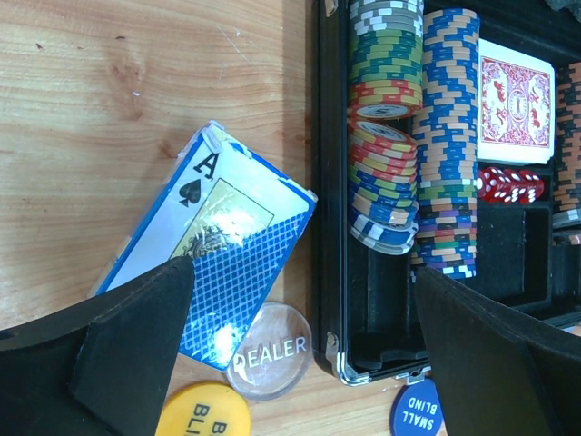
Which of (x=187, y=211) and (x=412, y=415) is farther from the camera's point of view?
(x=412, y=415)

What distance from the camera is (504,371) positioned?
79 mm

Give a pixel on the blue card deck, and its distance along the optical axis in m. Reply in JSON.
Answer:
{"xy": [212, 245], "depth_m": 0.170}

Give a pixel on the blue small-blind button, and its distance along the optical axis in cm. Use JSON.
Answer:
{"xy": [417, 413], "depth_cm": 25.3}

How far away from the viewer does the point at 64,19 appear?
16.2 centimetres

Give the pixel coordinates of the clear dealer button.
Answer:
(271, 350)

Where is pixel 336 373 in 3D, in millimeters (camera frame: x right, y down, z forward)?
(22, 75, 188)

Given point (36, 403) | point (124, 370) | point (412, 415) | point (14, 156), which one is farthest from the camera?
point (412, 415)

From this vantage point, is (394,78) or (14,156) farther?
(394,78)

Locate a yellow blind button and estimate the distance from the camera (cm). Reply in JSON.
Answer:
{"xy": [203, 413], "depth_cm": 18.7}

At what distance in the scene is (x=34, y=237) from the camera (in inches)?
6.24

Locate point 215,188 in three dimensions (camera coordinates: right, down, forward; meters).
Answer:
(-0.032, -0.013, 0.170)

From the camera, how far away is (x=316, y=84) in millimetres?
212

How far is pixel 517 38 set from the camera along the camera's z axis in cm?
23.6

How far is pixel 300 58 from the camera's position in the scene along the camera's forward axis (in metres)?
0.212

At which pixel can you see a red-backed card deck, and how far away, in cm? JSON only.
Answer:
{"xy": [515, 100], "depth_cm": 25.2}

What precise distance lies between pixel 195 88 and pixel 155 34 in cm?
2.8

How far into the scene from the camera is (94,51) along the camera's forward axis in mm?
167

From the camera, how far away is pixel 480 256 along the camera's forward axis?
273mm

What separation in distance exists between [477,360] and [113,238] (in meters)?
0.147

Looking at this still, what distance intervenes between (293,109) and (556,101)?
0.209 m

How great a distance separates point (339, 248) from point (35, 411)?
137 millimetres
